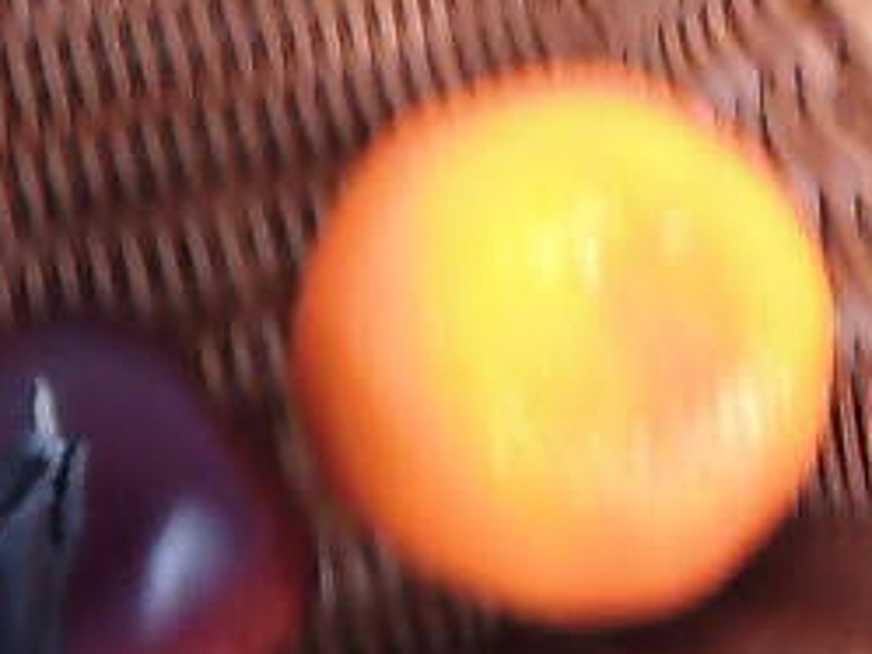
To pick up the orange fruit located at 565,316, how wide is it across, in cm? No need to be exact. Write numbers in words.
seven centimetres
